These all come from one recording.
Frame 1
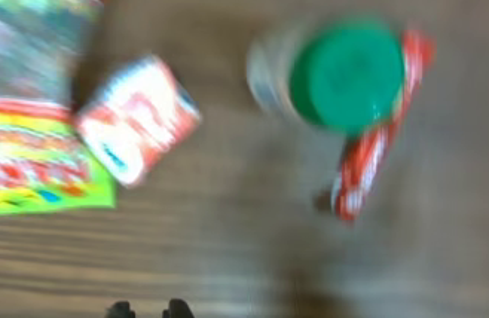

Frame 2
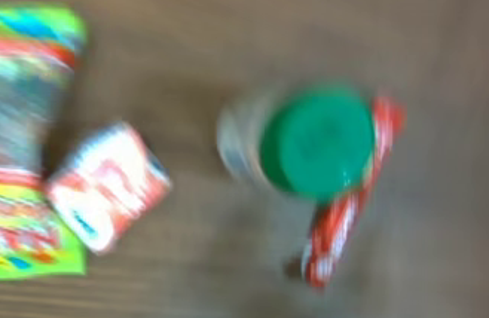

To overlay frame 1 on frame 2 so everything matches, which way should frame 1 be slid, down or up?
down

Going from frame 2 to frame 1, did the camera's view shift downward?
yes

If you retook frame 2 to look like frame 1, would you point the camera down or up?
down

